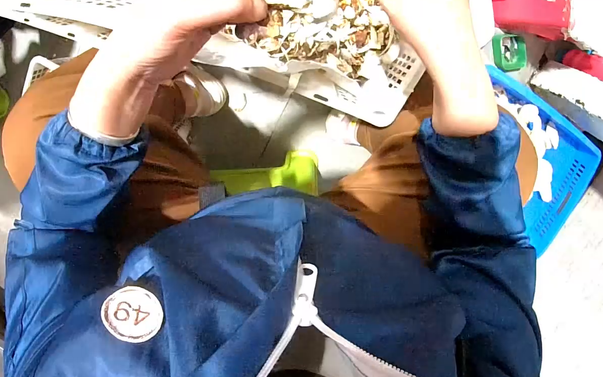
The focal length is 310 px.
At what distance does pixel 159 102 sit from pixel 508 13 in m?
0.843

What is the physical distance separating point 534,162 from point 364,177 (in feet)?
0.793

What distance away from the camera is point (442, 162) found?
0.805ft

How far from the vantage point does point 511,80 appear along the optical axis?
47.6 centimetres

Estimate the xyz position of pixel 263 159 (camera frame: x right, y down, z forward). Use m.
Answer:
(-0.101, -0.078, 0.833)

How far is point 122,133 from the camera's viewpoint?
0.710 ft

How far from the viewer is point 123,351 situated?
10.9cm

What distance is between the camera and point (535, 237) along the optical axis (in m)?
0.782

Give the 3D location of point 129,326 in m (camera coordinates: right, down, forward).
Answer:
(-0.080, 0.062, 0.118)

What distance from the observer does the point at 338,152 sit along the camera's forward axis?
2.721 feet

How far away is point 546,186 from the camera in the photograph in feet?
2.232

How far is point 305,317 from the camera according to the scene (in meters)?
0.122

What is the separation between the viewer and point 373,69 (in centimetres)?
48.3

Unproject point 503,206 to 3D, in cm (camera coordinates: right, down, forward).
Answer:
(18.2, 1.3, 23.7)
